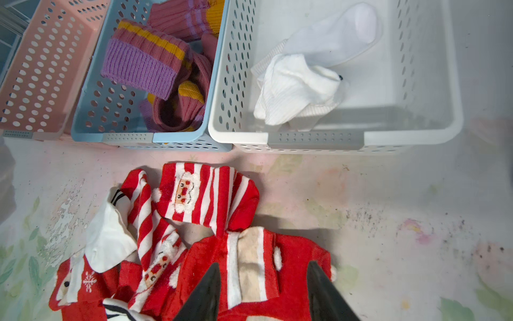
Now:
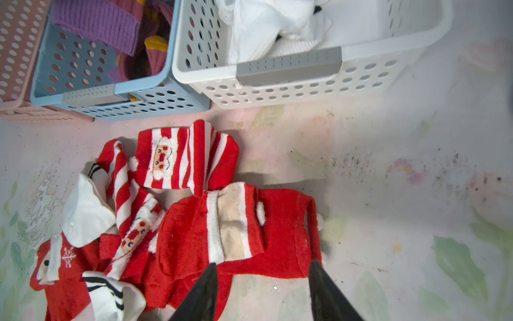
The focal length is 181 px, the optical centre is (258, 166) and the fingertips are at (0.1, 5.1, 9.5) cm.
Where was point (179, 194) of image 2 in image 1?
[199, 228]
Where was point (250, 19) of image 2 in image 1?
[280, 87]
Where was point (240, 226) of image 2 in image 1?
[258, 269]
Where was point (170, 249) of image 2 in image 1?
[190, 287]
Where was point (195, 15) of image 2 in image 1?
[228, 74]
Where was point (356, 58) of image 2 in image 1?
[377, 145]
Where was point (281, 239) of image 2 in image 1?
[295, 285]
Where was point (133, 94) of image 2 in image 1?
[168, 141]
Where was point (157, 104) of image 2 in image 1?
[185, 145]
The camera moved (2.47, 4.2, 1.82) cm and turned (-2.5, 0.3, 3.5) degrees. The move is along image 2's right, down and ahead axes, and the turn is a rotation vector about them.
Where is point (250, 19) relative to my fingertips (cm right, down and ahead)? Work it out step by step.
Match in image 1: (280, 87)
Lens distortion: small
Corrected for the turn = (280, 87) rotated by (2.5, -0.3, -3.5) degrees = (274, 76)
Disparity in y = 76 - 19 = 57 px
Pixels from centre = 76 - 166 = -90 px
Depth = (focal length * move down - pixels from centre * move ahead) / disparity = (181 * 4.2 - (-90) * 1.82) / 57 = (760.2 - (-163.8)) / 57 = 924 / 57 = 16.2 cm
Right of the camera: about -0.8 cm
Down from the camera: about -12.3 cm
From the fingertips = (right, down, depth) - fingertips = (-0.8, -12.3, 16.2) - (0.1, 5.1, 9.5) = (-0.9, -17.4, 6.7) cm
Would closing now pinch that exact spot? no
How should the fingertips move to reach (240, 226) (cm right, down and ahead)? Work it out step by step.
Match in image 1: (258, 269)
Lens distortion: small, but non-square pixels can throw off triangulation
Depth by eye: about 19.2 cm
Right of the camera: about -1.9 cm
Down from the camera: about 5.9 cm
From the fingertips = (right, down, depth) - fingertips = (-1.9, 5.9, 19.2) - (0.1, 5.1, 9.5) = (-2.0, 0.8, 9.7) cm
Would closing now pinch that exact spot? no
